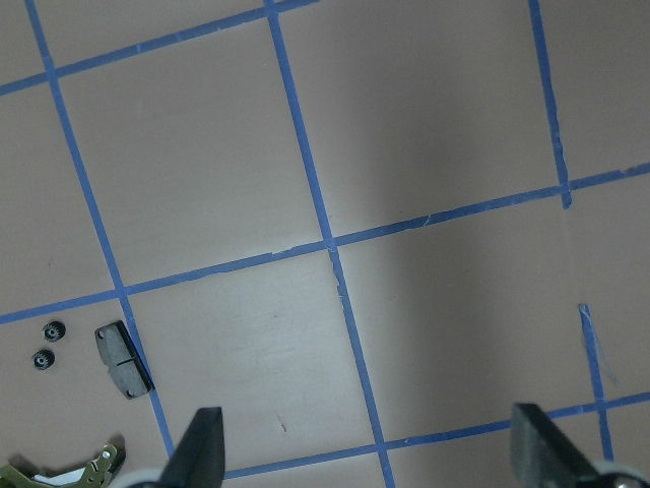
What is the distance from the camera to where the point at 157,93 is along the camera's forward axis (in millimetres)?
484

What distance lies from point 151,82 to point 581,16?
0.42 metres

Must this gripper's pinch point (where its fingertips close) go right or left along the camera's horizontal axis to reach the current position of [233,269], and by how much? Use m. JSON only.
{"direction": "left", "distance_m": 0.115}

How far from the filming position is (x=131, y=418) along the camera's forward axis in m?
0.55

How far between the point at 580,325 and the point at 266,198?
0.35m

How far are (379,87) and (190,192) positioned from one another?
0.732 feet

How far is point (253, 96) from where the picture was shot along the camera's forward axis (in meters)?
0.48

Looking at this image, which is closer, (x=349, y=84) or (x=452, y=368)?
(x=349, y=84)

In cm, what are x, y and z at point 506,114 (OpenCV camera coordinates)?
(17.5, -12.9, 46.3)

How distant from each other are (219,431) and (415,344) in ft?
1.28

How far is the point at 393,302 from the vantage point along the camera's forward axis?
50.2 cm

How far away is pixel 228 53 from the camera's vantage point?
1.551 feet

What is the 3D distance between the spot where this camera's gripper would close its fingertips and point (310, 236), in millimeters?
345

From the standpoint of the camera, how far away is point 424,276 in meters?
0.49

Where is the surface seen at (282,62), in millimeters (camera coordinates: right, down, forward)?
(-45, -183, 470)

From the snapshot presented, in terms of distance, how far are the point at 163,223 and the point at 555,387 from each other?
0.46m

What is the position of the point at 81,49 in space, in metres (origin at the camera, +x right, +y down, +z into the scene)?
(-0.253, -0.202, 0.483)

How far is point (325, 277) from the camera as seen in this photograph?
503 mm

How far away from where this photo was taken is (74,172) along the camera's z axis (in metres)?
0.51

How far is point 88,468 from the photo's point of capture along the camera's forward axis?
1.785 feet

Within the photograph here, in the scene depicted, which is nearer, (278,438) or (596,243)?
(596,243)

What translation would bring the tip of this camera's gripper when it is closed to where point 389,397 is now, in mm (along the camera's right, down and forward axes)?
(56, 109, 360)

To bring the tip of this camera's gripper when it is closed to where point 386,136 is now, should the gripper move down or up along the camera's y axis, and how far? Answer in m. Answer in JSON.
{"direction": "up", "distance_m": 0.168}

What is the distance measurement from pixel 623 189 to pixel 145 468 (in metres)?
0.61
